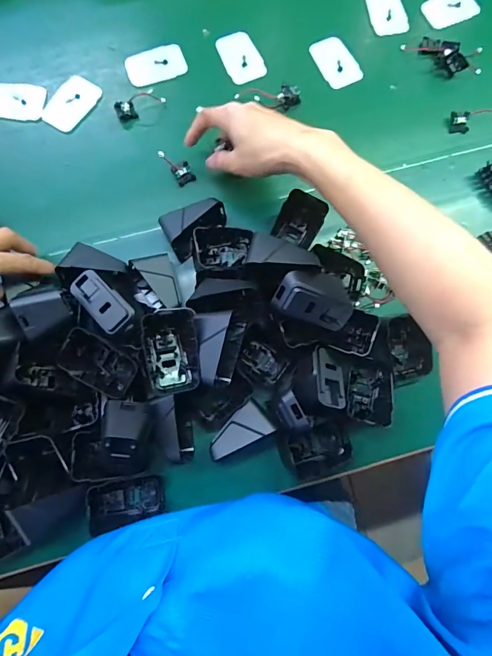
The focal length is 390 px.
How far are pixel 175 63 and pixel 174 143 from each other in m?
0.11

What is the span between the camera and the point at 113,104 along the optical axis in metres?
0.46

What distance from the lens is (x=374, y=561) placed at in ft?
0.73

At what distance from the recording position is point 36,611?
220mm

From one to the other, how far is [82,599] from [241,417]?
0.19 metres

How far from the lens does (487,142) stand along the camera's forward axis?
0.48 m

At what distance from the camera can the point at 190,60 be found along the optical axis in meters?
0.48

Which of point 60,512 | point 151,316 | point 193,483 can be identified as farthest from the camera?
point 193,483

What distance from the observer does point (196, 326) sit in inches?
13.23

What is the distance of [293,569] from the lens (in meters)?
0.22

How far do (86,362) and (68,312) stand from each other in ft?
0.16

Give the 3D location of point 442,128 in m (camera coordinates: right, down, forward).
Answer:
(0.239, -0.243, 0.480)

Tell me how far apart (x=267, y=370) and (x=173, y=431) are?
11.4 cm

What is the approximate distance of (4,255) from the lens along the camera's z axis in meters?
0.33

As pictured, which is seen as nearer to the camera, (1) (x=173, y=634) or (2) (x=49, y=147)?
(1) (x=173, y=634)

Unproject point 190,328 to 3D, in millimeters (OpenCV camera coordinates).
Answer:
(-48, 0, 335)

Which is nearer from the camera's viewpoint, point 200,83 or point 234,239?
point 234,239

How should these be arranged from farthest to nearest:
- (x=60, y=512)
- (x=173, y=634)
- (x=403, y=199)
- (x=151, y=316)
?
(x=60, y=512) → (x=151, y=316) → (x=403, y=199) → (x=173, y=634)

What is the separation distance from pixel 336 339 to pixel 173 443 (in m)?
0.18

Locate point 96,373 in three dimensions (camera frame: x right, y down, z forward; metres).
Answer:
(-0.141, 0.043, 0.370)

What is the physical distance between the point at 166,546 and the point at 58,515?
0.17 m

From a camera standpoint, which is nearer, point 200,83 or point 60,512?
point 60,512

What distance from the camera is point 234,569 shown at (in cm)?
22.1
